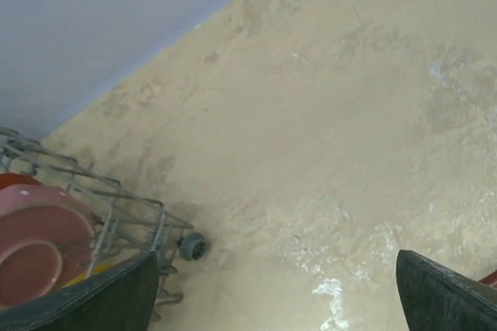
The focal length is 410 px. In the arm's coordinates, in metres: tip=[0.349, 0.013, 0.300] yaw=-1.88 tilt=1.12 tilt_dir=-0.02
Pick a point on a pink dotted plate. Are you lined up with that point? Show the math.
Pink dotted plate: pixel (8, 250)
Going straight down, the gripper lands at: (427, 273)
Gap right in the image ≈ -0.384 m
Gap up in the image ≈ 0.025 m
Image right, in the arm's axes = (cos(yaw), sin(yaw)) = (cos(-1.88), sin(-1.88)) = (-0.304, -0.953)
Image up, in the arm's axes = (-sin(yaw), cos(yaw)) = (0.953, -0.304)
Move = gap right × image right + gap up × image up = -0.384 × (-0.304, -0.953) + 0.025 × (0.953, -0.304) = (0.141, 0.358) m
Target = tip + move = (0.349, 0.013) + (0.141, 0.358) = (0.490, 0.371) m
Length of the move = √(0.141² + 0.358²) = 0.385 m
Lined up (within 0.02 m)? 0.385 ≥ 0.02, so no
